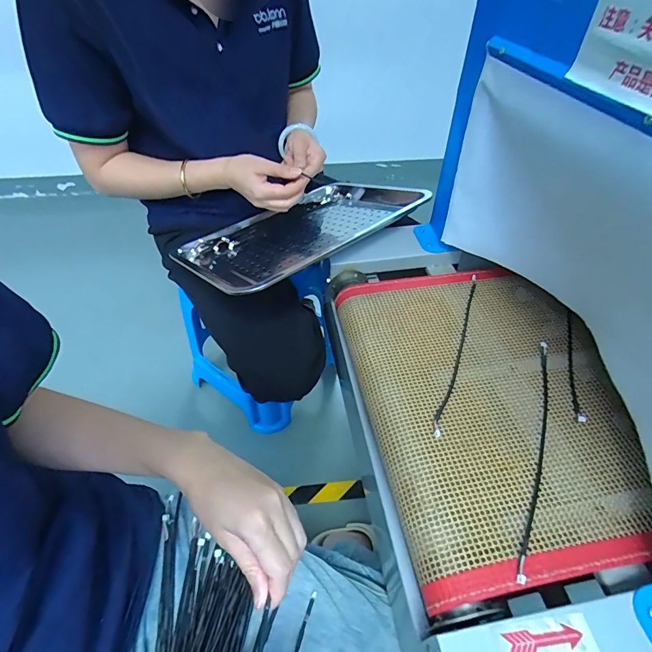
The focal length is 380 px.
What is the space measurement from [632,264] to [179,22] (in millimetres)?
672

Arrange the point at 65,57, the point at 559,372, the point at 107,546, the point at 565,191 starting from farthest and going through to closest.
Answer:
1. the point at 65,57
2. the point at 559,372
3. the point at 565,191
4. the point at 107,546

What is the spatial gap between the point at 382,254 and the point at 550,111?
282 millimetres

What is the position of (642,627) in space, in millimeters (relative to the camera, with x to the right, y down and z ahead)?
(239, 228, 288)

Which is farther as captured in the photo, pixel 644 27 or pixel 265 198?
pixel 265 198

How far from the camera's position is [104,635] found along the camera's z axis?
0.979 feet

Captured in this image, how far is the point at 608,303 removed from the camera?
0.400 m

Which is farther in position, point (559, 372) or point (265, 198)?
point (265, 198)

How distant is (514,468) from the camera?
1.256ft

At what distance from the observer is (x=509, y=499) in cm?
36.1

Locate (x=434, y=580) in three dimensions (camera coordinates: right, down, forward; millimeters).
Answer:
(93, 217, 326)

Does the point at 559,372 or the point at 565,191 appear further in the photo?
the point at 559,372

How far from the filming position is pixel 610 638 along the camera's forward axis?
0.284 m

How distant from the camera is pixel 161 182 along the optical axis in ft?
2.147

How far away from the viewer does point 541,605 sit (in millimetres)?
299

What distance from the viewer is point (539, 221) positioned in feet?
1.501

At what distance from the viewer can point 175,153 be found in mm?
635

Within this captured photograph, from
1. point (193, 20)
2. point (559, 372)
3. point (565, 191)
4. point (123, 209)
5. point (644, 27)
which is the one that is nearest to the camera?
point (644, 27)

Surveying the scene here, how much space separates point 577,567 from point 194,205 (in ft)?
2.432

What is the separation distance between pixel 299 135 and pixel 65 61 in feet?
1.149

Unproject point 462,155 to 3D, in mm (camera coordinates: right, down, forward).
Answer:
(191, -239, 535)

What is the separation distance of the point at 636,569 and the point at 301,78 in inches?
37.45

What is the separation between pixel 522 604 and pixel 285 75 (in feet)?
2.832
